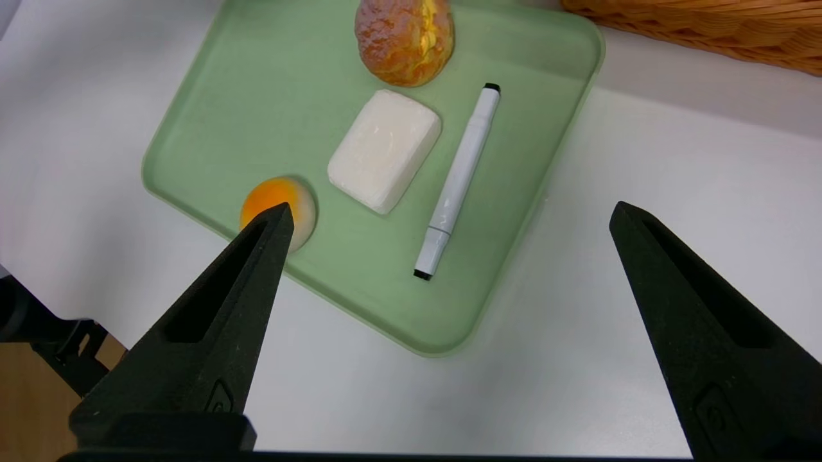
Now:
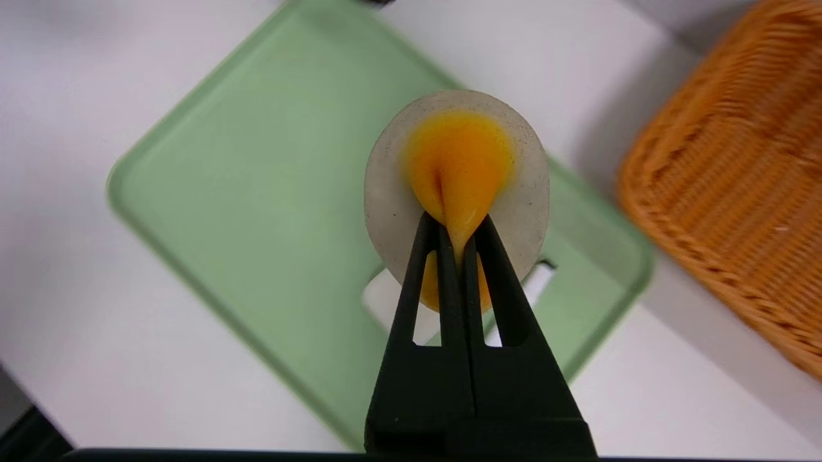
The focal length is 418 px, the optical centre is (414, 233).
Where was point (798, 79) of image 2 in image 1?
out of view
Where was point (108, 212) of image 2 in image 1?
[149, 196]
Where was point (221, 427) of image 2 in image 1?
hidden
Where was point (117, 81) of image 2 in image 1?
[139, 104]
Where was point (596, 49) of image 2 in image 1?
out of view
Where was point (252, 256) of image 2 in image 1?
[248, 187]
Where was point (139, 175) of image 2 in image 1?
[162, 161]
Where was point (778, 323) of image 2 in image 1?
out of view
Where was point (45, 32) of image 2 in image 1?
[94, 94]
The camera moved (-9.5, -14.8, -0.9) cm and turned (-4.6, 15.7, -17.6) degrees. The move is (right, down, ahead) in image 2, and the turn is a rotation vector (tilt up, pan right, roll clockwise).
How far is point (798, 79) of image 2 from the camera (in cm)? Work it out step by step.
Same point in image 1: out of view, so can't triangulate
Estimated depth ~ 30.2 cm
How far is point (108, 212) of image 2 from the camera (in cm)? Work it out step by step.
Same point in image 1: (149, 196)
Lens distortion: small
Without the rotation = (149, 196) rotated by (4.6, -15.7, 17.6) degrees = (-19, 26)
Shift in y = 26 - 212 = -186 px
Pixels from centre = 26 - 233 = -207 px
Depth = (focal length * move down - pixels from centre * move ahead) / shift = (418 * (-14.8) - (-207) * (-0.9)) / (-186) = (-6186.4 - 186.3) / (-186) = -6372.7 / (-186) = 34.3 cm
